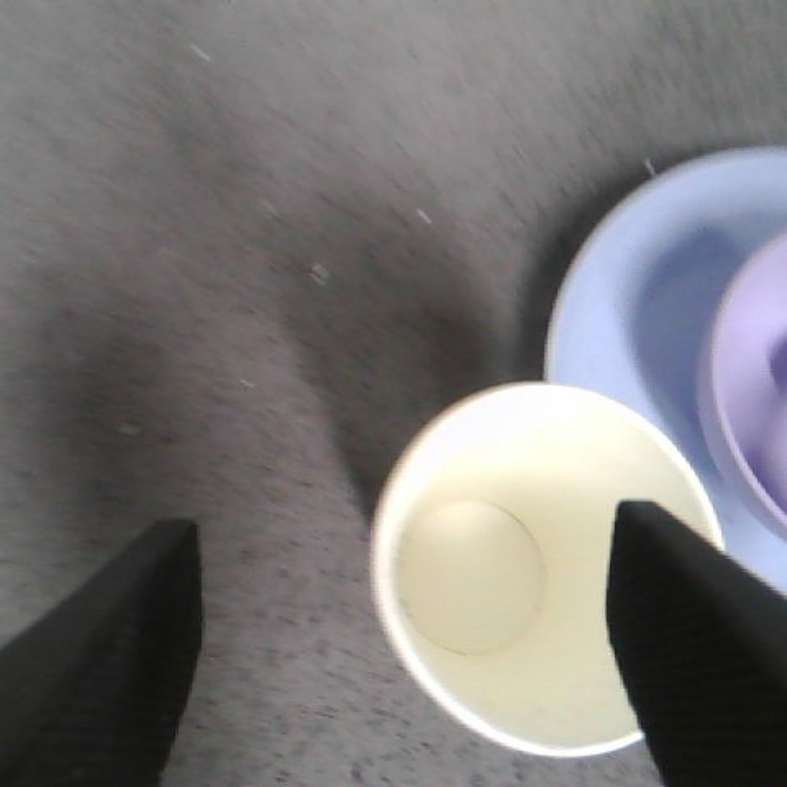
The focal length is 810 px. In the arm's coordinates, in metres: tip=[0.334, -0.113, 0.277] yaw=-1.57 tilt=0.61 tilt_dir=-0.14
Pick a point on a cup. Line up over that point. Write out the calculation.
Cup: at (546, 566)
Spot straight below the gripper: (339, 554)
Gap right in the picture ≈ 0.080 m
Gap up in the picture ≈ -0.004 m
Picture right, in the arm's axes = (cos(yaw), sin(yaw)) = (cos(-1.57), sin(-1.57)) = (0.001, -1.000)
Picture up, in the arm's axes = (-sin(yaw), cos(yaw)) = (1.000, 0.001)
Move = gap right × picture right + gap up × picture up = 0.080 × (0.001, -1.000) + (-0.004) × (1.000, 0.001) = (-0.004, -0.080) m
Target = tip + move = (0.334, -0.113) + (-0.004, -0.080) = (0.330, -0.193) m
Length of the move = √((-0.004)² + (-0.080)²) = 0.080 m
Lined up already (within 0.02 m)? 0.080 ≥ 0.02, so no
